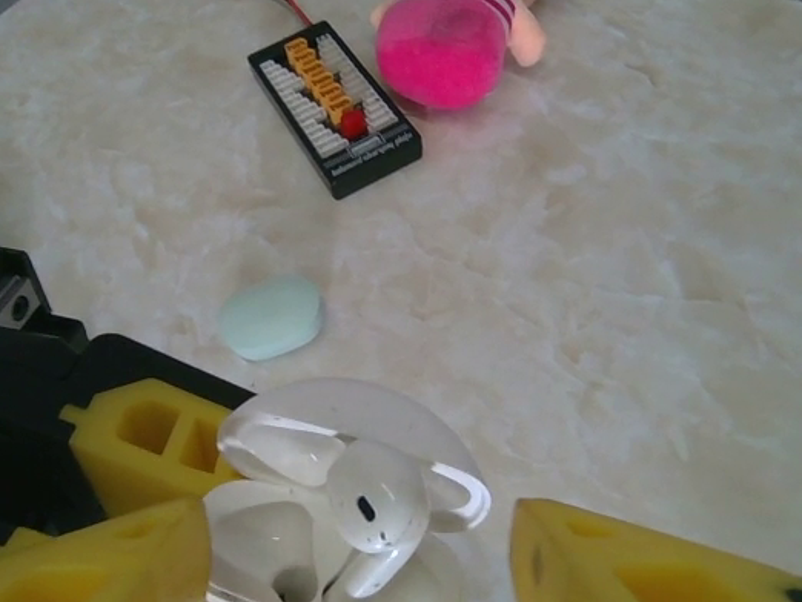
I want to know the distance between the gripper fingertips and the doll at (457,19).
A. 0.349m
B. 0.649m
A
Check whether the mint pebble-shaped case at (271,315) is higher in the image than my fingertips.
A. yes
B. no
A
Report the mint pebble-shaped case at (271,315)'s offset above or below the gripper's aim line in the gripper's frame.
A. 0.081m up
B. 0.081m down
B
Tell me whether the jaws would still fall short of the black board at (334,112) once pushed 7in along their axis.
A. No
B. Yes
B
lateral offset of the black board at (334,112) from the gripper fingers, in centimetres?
1.4cm left
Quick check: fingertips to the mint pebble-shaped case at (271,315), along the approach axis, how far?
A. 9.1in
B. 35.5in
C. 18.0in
A
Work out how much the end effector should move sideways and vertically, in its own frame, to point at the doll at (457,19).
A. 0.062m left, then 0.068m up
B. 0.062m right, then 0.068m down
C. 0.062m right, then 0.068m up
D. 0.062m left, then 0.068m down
C
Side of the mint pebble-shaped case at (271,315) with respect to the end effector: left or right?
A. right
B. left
B
